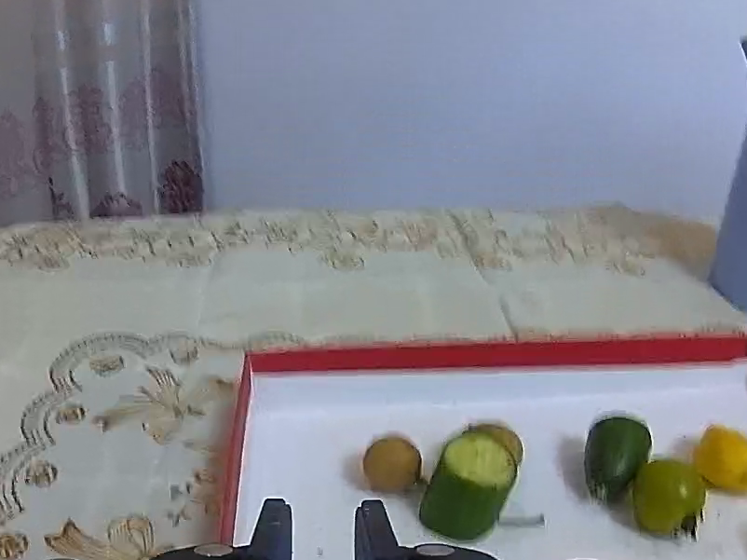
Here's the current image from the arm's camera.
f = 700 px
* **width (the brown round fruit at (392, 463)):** 2.6 centimetres
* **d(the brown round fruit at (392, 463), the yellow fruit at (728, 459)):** 16.7 centimetres
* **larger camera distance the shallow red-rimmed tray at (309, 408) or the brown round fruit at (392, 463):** the shallow red-rimmed tray
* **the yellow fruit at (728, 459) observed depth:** 29.5 centimetres
